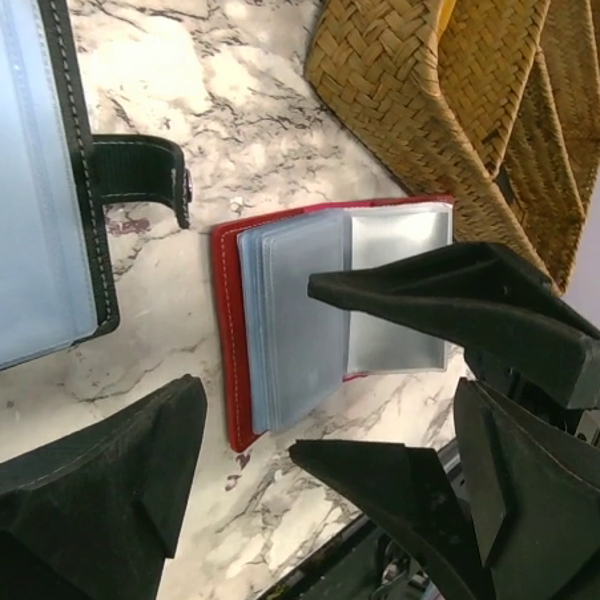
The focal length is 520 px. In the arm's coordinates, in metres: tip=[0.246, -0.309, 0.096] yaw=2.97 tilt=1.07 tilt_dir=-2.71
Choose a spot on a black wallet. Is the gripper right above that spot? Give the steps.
Black wallet: at (20, 180)
Spot straight below the gripper: (146, 334)
Error right in the image ≈ -0.035 m
Error up in the image ≈ 0.058 m
Image right, in the arm's axes = (cos(yaw), sin(yaw)) = (cos(2.97), sin(2.97)) = (-0.985, 0.171)
Image up, in the arm's axes = (-sin(yaw), cos(yaw)) = (-0.171, -0.985)
Move = error right × image right + error up × image up = -0.035 × (-0.985, 0.171) + 0.058 × (-0.171, -0.985) = (0.025, -0.063) m
Goal = tip + move = (0.246, -0.309) + (0.025, -0.063) = (0.271, -0.372) m
Length of the move = √(0.025² + (-0.063)²) = 0.068 m
Lined up (within 0.02 m)? 0.068 ≥ 0.02, so no
